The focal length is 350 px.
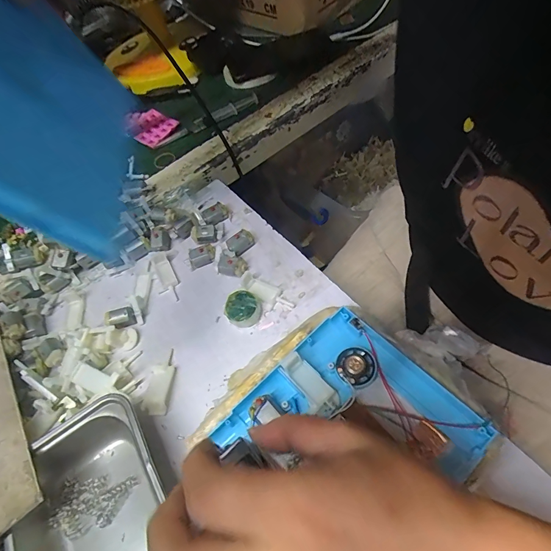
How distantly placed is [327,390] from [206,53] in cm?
59.3

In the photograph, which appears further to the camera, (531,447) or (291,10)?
(291,10)

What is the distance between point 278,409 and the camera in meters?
0.258

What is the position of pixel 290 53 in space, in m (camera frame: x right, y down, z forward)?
(0.025, -0.372, 0.593)

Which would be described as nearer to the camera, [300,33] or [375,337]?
[375,337]

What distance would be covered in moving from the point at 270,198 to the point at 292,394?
60.4 cm

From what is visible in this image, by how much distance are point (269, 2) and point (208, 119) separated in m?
0.276

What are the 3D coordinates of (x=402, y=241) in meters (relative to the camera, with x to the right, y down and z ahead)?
(0.142, -0.038, 0.397)

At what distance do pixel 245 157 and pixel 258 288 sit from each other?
0.214m

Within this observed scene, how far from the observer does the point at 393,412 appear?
0.813ft

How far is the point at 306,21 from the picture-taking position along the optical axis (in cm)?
58.2

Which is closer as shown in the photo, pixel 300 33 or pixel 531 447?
pixel 531 447

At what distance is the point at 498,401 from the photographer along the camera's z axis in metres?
0.328

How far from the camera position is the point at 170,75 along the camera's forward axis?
0.592 m

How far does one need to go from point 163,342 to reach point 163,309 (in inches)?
1.55

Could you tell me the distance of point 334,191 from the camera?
105.0 cm

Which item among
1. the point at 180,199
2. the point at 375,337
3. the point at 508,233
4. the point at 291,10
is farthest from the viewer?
the point at 291,10

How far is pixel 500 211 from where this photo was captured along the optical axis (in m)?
0.194

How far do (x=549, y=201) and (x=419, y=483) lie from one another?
14.5 cm

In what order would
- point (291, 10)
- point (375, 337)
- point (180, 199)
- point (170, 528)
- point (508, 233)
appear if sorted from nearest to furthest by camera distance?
1. point (170, 528)
2. point (508, 233)
3. point (375, 337)
4. point (180, 199)
5. point (291, 10)

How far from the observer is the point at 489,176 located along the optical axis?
18.7 centimetres

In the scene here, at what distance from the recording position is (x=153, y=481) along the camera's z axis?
24.5 centimetres

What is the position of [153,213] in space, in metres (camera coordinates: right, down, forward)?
(-0.145, -0.074, 0.419)
